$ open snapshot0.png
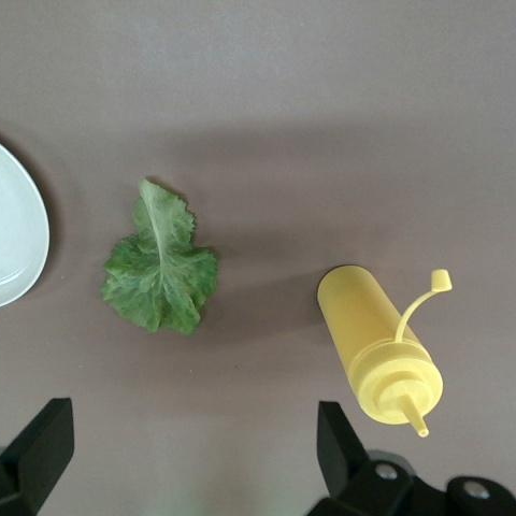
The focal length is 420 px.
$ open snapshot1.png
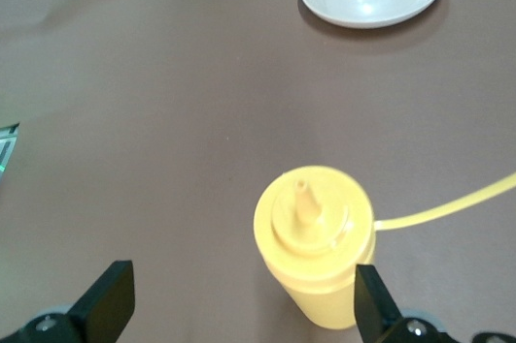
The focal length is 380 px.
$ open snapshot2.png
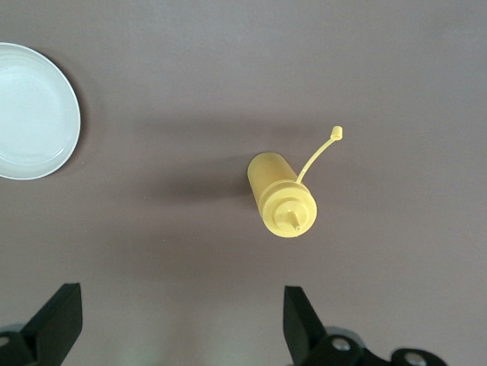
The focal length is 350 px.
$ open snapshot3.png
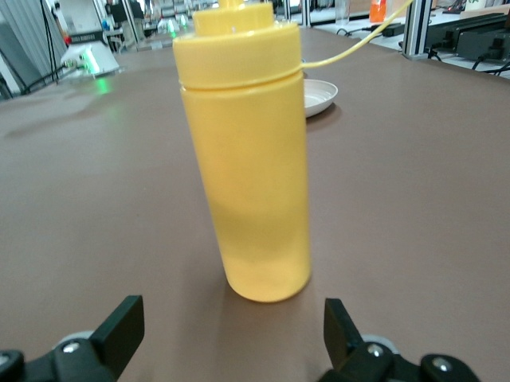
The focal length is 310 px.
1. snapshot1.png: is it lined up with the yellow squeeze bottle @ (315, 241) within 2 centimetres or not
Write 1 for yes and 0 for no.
0
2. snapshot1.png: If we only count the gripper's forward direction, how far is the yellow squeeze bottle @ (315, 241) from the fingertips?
1.0 centimetres
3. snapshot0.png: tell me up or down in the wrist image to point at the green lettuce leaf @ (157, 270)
Up
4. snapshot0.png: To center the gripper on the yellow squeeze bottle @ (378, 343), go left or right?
Right
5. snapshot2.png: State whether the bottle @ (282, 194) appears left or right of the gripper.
Right
